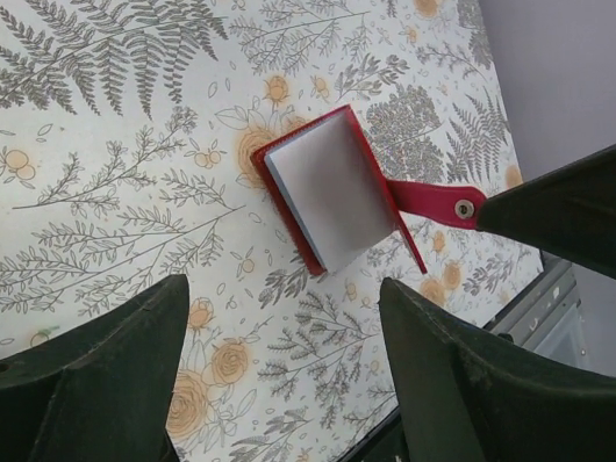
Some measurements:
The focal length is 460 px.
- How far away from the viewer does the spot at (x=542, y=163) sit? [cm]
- I'd say 60.1 cm.
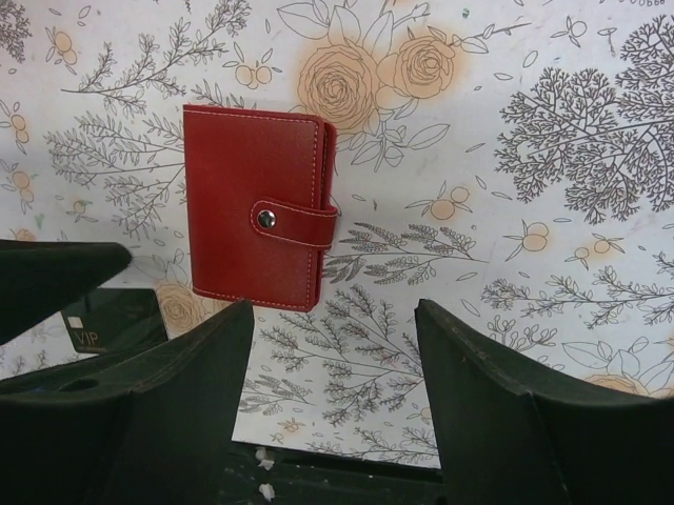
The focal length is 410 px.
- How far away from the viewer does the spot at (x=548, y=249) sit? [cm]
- I'd say 20.3 cm.
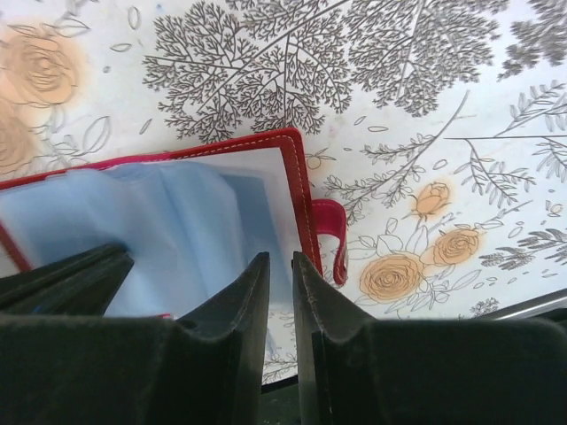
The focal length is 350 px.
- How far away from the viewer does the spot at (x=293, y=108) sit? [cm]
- I'd say 15.2 cm.
